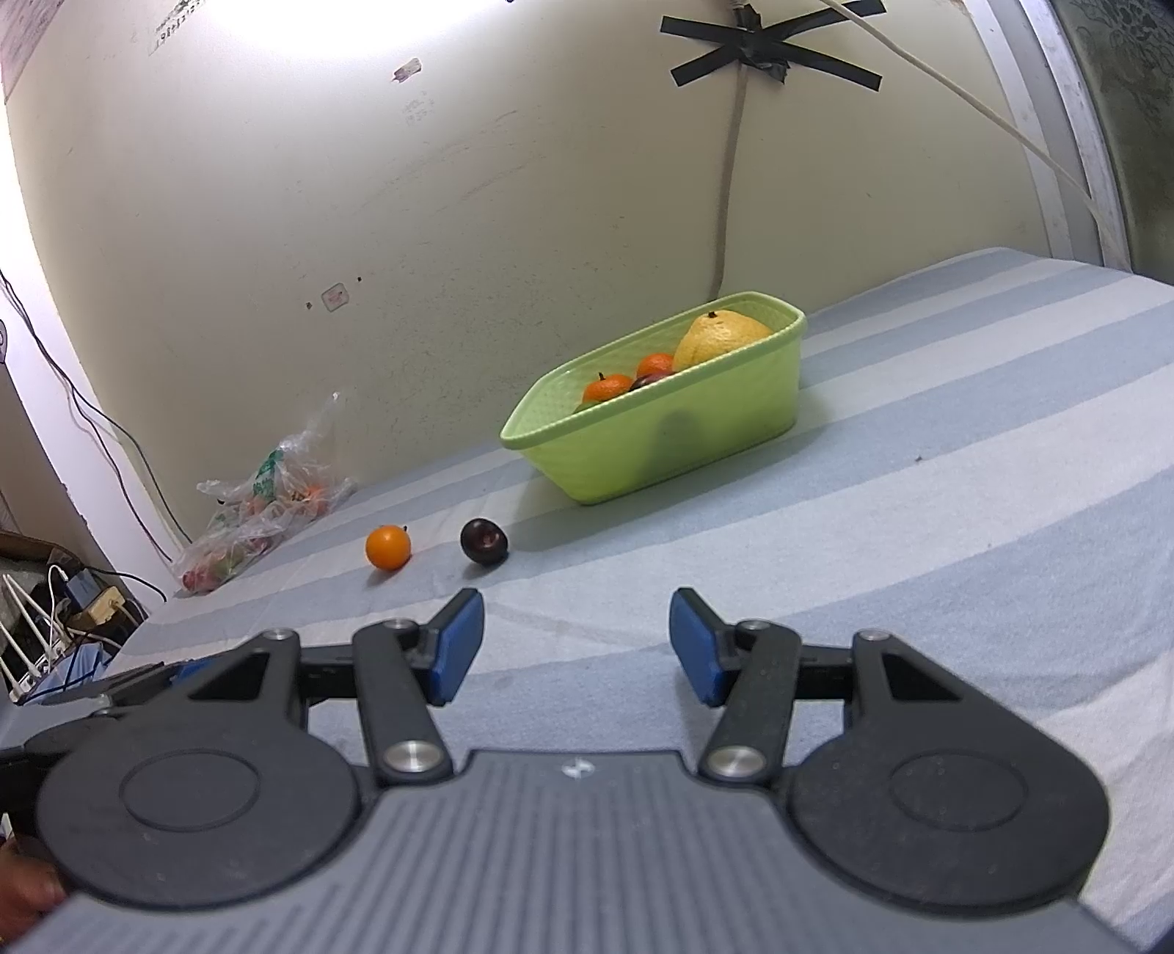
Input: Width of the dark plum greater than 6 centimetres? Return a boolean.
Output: False
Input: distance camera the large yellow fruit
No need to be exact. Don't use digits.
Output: Twenty-six centimetres
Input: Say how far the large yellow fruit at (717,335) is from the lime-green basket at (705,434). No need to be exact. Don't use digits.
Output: Five centimetres
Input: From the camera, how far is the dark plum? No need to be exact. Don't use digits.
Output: Twenty-eight centimetres
